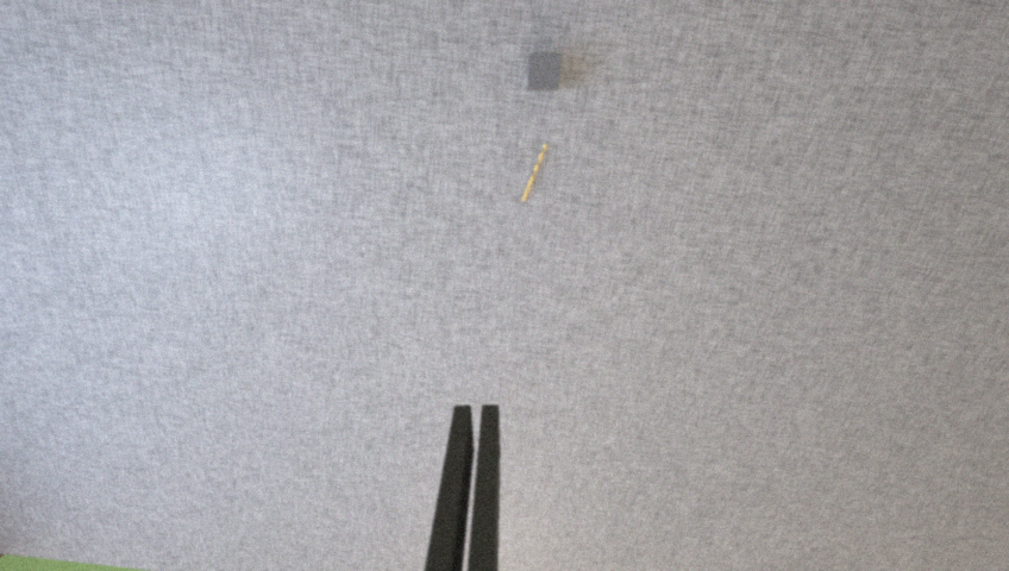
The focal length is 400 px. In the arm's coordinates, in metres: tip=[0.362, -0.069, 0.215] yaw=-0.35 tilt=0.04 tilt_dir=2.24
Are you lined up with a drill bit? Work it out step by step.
Drill bit: at (532, 177)
Spot straight below the gripper: (508, 215)
Offset right in the image ≈ 0.023 m
Offset up in the image ≈ 0.034 m
Image right, in the arm's axes = (cos(yaw), sin(yaw)) = (cos(-0.35), sin(-0.35)) = (0.939, -0.343)
Image up, in the arm's axes = (-sin(yaw), cos(yaw)) = (0.343, 0.939)
Move = offset right * image right + offset up * image up = 0.023 * (0.939, -0.343) + 0.034 * (0.343, 0.939) = (0.033, 0.024) m
Goal = tip + move = (0.362, -0.069) + (0.033, 0.024) = (0.395, -0.045) m
Length of the move = sqrt(0.033^2 + 0.024^2) = 0.041 m
Lined up (within 0.02 m)? 0.041 >= 0.02, so no
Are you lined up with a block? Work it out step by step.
Block: at (544, 71)
Spot straight below the gripper: (508, 215)
Offset right in the image ≈ 0.030 m
Offset up in the image ≈ 0.116 m
Image right, in the arm's axes = (cos(yaw), sin(yaw)) = (cos(-0.35), sin(-0.35)) = (0.939, -0.343)
Image up, in the arm's axes = (-sin(yaw), cos(yaw)) = (0.343, 0.939)
Move = offset right * image right + offset up * image up = 0.030 * (0.939, -0.343) + 0.116 * (0.343, 0.939) = (0.068, 0.099) m
Goal = tip + move = (0.362, -0.069) + (0.068, 0.099) = (0.430, 0.030) m
Length of the move = sqrt(0.068^2 + 0.099^2) = 0.120 m
Lined up (within 0.02 m)? 0.120 >= 0.02, so no
